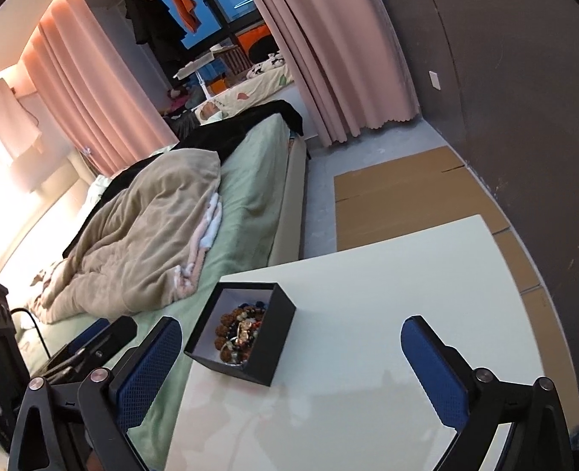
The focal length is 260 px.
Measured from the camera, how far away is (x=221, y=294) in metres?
0.364

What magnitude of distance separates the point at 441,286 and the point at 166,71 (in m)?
2.402

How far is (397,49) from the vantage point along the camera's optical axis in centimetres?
116.7

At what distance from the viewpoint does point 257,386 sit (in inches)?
11.01

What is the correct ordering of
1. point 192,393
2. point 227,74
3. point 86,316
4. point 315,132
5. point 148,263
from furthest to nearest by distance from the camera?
point 227,74, point 315,132, point 86,316, point 148,263, point 192,393

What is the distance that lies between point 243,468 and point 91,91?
234.9 cm

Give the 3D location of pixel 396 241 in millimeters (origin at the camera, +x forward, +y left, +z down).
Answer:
(346, -150, 8)

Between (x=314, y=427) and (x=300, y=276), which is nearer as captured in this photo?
(x=314, y=427)

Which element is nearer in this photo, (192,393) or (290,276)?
(192,393)

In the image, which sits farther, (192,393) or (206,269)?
(206,269)

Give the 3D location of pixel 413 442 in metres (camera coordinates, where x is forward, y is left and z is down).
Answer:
(0.163, -0.113, 0.186)

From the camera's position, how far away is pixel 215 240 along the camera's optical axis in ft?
1.936

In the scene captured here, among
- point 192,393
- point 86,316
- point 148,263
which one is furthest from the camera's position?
point 86,316

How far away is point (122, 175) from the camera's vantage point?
84.4cm

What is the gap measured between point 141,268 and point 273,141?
2.429 ft

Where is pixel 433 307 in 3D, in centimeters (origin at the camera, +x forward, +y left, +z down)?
(25.4, -16.1, 7.9)

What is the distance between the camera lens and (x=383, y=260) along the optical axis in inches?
13.17

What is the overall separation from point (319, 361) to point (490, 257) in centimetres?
24.2

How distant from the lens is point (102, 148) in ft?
5.815

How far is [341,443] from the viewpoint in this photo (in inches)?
7.56

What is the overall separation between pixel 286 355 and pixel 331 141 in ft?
5.054

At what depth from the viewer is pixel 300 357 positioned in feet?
0.945

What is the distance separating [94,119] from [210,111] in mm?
1068
